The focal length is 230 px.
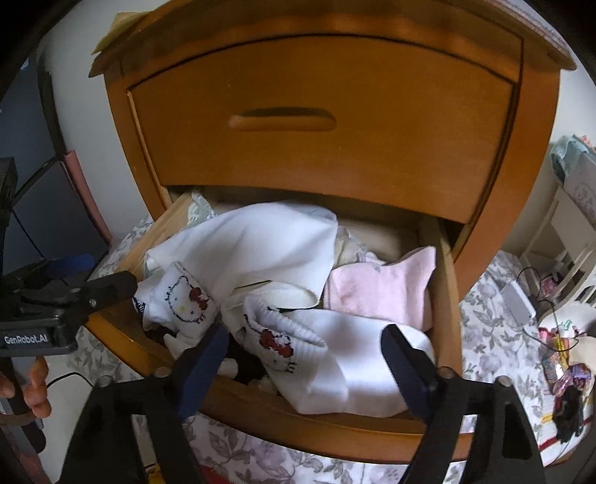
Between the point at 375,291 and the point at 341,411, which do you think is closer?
the point at 341,411

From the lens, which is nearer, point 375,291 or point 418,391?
point 418,391

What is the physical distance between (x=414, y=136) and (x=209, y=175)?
21.2 cm

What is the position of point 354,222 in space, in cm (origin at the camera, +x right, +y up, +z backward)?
(8.1, 6.1, -33.9)

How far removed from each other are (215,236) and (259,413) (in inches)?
6.15

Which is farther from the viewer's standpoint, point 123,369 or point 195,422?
point 123,369

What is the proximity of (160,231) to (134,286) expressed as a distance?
0.575 feet

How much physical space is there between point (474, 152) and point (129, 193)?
132.0 cm

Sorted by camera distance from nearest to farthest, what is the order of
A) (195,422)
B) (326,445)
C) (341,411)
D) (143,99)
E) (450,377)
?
(450,377) < (326,445) < (341,411) < (143,99) < (195,422)

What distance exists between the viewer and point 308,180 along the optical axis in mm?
207

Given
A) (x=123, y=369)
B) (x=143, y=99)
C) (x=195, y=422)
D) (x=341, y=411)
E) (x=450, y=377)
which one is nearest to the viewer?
(x=450, y=377)

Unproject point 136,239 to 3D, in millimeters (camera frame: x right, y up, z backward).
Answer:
(-548, 77, -610)

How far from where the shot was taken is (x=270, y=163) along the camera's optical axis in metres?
0.20

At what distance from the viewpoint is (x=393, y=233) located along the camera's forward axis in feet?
1.05

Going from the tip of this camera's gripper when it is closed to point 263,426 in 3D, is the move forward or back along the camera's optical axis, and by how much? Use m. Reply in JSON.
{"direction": "back", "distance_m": 0.037}

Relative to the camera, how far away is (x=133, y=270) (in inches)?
8.89

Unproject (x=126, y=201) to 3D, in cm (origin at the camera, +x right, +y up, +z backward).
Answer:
(-97.4, 33.6, -96.3)

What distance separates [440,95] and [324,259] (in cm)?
16.1

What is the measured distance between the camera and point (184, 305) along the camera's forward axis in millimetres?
174

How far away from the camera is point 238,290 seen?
0.531 ft

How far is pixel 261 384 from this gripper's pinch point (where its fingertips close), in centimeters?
5.9

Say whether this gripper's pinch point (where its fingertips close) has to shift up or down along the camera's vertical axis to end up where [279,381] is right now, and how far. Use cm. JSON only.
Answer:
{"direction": "down", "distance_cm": 4.1}

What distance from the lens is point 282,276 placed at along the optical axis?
165 millimetres

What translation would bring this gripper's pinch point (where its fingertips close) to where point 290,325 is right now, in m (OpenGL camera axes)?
(-0.008, -0.001, -0.004)

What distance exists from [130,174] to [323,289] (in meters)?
1.13

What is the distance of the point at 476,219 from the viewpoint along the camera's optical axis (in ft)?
0.56

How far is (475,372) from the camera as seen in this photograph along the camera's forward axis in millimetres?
310
